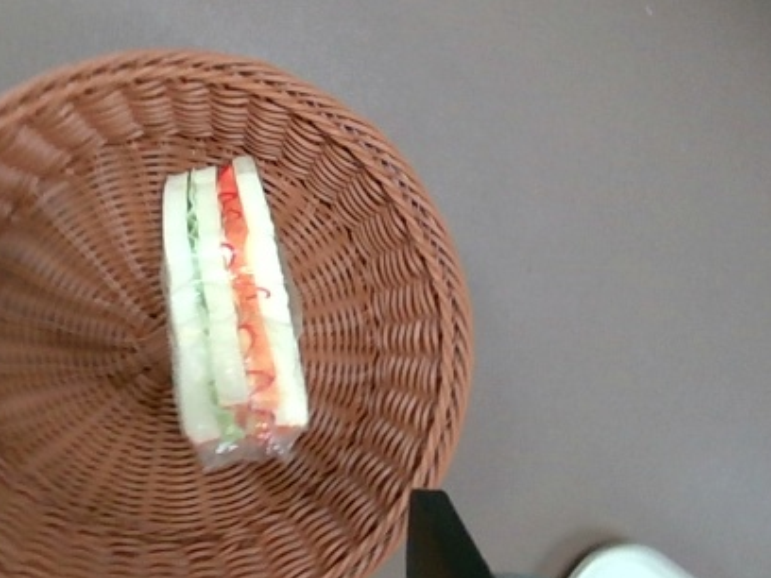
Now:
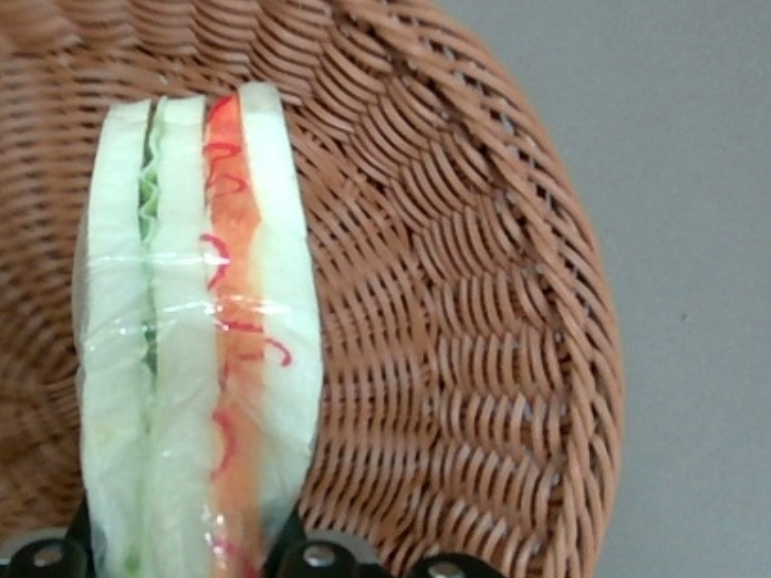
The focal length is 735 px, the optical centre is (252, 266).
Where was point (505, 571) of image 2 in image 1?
[416, 425]
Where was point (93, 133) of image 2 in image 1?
[156, 187]
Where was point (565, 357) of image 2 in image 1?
[435, 295]
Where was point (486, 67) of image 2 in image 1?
[376, 138]
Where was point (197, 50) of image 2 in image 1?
[213, 133]
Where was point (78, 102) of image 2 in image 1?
[145, 170]
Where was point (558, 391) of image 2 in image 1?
[435, 315]
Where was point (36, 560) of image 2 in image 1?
on the gripper
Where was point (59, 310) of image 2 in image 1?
[144, 293]
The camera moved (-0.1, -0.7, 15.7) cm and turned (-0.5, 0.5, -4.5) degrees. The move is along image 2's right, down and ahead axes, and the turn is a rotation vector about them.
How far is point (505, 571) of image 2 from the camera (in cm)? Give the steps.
Match in image 1: (416, 425)
Lens distortion: small
Corrected for the turn = (416, 425) rotated by (0.5, -0.5, 4.5) degrees = (396, 430)
Parallax in y = 430 - 571 = -141 px
Pixels from centre = 430 - 266 = 164 px
Depth = (focal length × move down - pixels from centre × move ahead) / parallax = (735 × (-0.7) - 164 × 15.7) / (-141) = (-514.5 - 2574.8) / (-141) = -3089.3 / (-141) = 21.9 cm
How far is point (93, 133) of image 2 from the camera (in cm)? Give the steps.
Match in image 1: (156, 187)
Lens distortion: small
Corrected for the turn = (156, 187) rotated by (0.5, -0.5, 4.5) degrees = (156, 173)
Parallax in x = 156 - 93 = 63 px
Pixels from centre = 156 - 252 = -96 px
Depth = (focal length × move right - pixels from centre × move ahead) / parallax = (735 × (-0.1) - (-96) × 15.7) / 63 = (-73.5 - (-1507.2)) / 63 = 1433.7 / 63 = 22.8 cm
